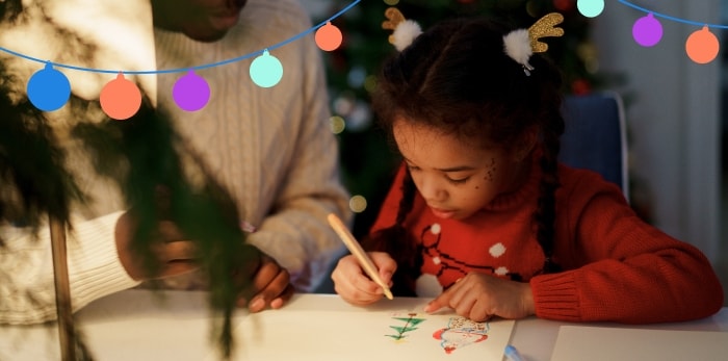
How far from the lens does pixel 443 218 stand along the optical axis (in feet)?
4.25

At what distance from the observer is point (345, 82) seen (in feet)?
9.05

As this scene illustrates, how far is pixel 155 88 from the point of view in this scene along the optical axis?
508 mm

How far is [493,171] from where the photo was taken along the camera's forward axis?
44.0 inches

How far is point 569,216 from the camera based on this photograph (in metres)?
1.22

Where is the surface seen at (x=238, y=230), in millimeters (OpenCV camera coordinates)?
(-67, 27, 445)

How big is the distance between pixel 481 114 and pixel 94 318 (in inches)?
21.6

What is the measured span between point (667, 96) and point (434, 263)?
2150mm

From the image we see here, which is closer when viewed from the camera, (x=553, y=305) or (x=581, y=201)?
(x=553, y=305)

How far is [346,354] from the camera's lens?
928 mm

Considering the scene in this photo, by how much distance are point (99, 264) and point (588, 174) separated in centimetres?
74

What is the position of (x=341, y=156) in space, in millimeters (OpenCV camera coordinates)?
(-75, -80, 2791)

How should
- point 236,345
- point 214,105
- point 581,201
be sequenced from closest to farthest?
point 236,345 → point 581,201 → point 214,105

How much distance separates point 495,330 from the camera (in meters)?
0.99

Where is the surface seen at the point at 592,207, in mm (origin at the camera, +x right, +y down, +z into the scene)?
(328, 39, 1199)

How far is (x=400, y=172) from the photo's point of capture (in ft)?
4.52

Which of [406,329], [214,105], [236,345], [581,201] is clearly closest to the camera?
[236,345]

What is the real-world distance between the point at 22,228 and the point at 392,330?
0.58 m

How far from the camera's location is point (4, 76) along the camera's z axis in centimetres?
48

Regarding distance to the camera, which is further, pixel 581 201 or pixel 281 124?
pixel 281 124

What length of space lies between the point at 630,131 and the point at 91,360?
9.31 ft

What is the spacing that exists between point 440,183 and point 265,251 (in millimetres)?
346
